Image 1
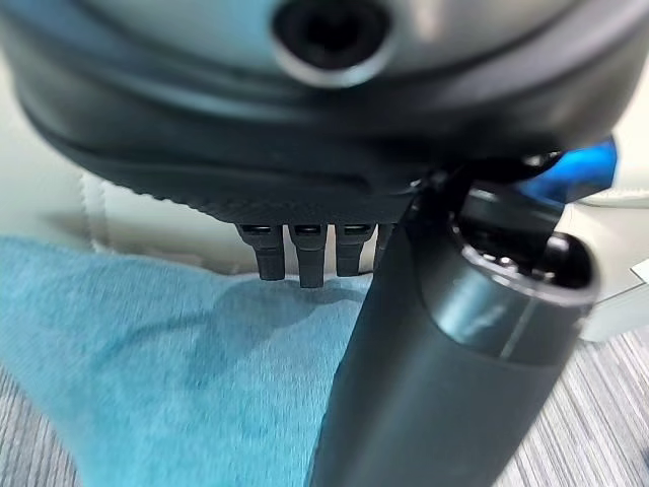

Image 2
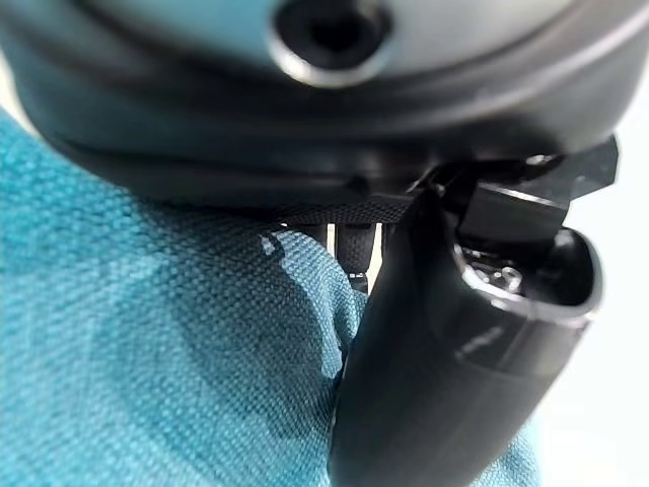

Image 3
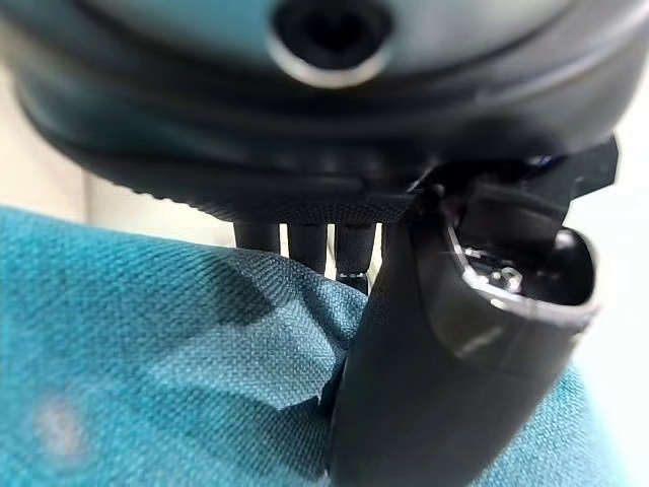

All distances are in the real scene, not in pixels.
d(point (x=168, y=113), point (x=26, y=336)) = 7.3 centimeters
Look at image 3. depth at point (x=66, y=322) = 8.4 centimeters
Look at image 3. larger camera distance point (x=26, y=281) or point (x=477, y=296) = point (x=26, y=281)
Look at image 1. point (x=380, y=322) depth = 8.1 centimeters
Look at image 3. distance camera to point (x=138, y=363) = 8.8 centimeters
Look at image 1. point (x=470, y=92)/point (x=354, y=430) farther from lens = point (x=354, y=430)
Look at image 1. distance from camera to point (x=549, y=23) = 4.3 centimeters
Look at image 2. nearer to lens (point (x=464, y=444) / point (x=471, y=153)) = point (x=471, y=153)
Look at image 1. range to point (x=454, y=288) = 6.5 centimeters
